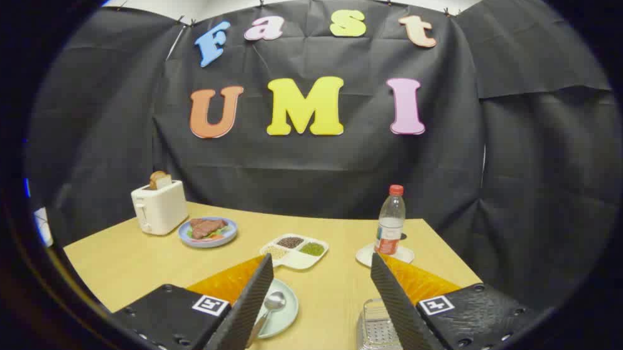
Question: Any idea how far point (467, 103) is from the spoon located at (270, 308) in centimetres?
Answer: about 114.0 centimetres

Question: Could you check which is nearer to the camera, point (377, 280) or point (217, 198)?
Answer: point (377, 280)

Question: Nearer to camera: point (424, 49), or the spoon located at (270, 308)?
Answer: the spoon located at (270, 308)

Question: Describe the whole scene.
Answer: A light wooden table stands in front of black curtains decorated with colorful letters spelling "Fast UMI". On the table are a white toaster with bread in it, a plate of food, a divided dish, a bottle with a red cap, a spoon on a plate and a metal grater. The two fingers of a gripper reach in from the bottom of the view.

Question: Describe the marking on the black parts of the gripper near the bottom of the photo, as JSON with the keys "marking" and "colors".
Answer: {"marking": "square fiducial tags", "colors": ["black", "white"]}

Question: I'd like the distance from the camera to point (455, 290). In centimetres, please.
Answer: about 7.0 centimetres

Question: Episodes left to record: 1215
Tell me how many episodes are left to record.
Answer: 1215 episodes

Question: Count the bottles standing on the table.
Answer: One bottle

